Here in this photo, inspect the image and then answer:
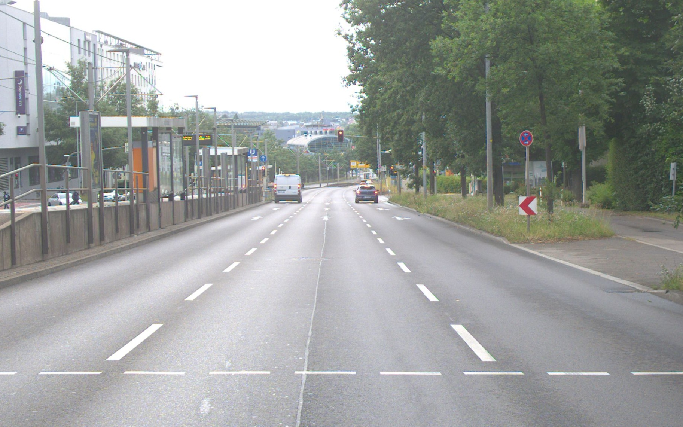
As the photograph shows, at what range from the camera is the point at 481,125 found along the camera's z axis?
1874 inches

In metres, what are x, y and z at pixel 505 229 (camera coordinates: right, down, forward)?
(4.86, 0.48, 38.02)

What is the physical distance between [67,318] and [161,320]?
3.71 feet

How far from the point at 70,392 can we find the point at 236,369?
5.51 feet

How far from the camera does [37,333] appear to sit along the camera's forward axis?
534 inches

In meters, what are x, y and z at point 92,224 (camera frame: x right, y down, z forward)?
(-5.52, 0.25, 28.40)

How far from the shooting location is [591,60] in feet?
117

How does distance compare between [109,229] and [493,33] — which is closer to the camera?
[109,229]

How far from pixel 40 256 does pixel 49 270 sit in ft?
6.35

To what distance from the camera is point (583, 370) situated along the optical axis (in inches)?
432

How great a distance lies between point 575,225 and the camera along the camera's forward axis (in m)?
35.1

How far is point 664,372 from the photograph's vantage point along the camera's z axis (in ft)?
35.4

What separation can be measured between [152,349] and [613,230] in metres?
25.4

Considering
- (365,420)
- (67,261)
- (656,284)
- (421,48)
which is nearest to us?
(365,420)

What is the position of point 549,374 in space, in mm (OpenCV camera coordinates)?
(1737, 1336, 10721)

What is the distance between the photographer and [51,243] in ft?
80.3

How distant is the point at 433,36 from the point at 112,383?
114ft

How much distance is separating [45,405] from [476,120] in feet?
128

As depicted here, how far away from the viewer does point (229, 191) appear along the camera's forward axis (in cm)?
6192

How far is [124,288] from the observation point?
1923cm

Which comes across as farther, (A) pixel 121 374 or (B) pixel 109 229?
(B) pixel 109 229

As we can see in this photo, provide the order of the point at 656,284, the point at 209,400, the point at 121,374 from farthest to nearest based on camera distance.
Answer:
the point at 656,284, the point at 121,374, the point at 209,400

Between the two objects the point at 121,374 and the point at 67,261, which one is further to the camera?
the point at 67,261
